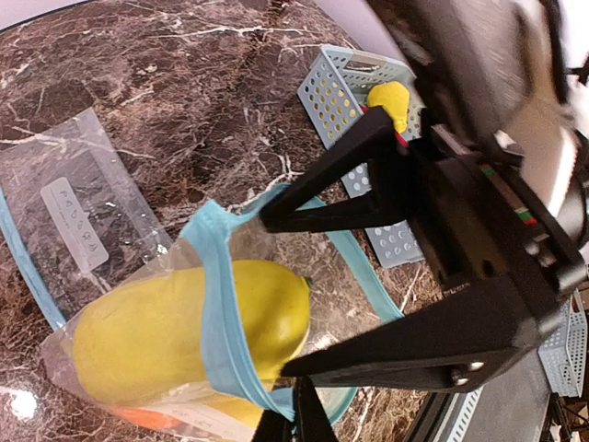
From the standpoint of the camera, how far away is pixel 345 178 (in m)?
0.383

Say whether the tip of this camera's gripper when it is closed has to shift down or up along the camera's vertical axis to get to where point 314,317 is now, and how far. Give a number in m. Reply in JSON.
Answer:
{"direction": "down", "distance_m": 0.042}

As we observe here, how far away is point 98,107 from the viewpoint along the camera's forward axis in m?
0.271

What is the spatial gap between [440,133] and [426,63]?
2.13 inches

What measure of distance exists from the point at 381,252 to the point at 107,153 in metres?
0.317

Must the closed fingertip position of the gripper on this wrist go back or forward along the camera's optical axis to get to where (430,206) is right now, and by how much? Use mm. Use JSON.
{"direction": "forward", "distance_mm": 50}

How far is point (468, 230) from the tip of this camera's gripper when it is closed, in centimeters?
7.8

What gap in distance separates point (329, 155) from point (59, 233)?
0.747 feet

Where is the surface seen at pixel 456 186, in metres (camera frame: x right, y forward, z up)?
(0.058, 0.096, 0.012)

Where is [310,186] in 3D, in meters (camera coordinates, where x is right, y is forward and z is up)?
(0.011, 0.143, 0.016)

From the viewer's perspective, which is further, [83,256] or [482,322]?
[83,256]

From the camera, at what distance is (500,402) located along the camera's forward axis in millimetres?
414

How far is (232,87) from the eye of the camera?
36.6 cm

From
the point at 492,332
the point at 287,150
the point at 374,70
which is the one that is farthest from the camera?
the point at 374,70

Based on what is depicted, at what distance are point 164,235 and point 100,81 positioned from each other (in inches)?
7.54

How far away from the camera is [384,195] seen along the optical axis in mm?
154

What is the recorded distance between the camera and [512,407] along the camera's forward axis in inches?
16.96

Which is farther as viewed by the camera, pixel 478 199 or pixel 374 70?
pixel 374 70

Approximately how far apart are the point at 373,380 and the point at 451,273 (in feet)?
0.196

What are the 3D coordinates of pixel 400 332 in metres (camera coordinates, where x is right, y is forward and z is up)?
(0.032, 0.080, -0.031)

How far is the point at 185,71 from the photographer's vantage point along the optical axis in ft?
1.117

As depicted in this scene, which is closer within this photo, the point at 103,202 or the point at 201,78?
the point at 103,202

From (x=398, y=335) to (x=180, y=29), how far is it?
446 millimetres

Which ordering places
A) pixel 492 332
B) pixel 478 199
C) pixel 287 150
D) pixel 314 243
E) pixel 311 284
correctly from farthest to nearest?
pixel 287 150
pixel 314 243
pixel 311 284
pixel 478 199
pixel 492 332

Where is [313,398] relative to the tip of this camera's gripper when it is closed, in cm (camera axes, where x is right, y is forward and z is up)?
(0.5, -1.6, 0.7)

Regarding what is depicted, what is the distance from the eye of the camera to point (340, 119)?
14.21 inches

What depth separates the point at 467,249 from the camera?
0.098 metres
